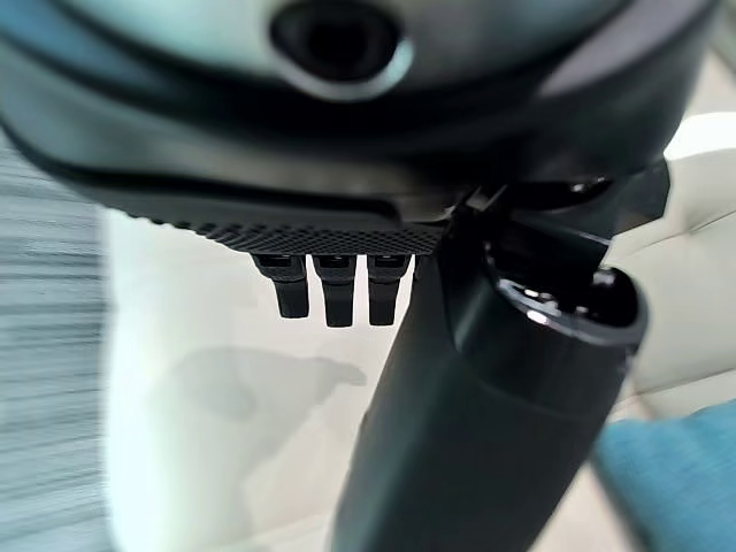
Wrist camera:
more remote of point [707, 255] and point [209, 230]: Point [707, 255]
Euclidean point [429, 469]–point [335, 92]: 74 millimeters
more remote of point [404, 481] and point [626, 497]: Point [626, 497]
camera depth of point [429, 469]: 76 millimeters
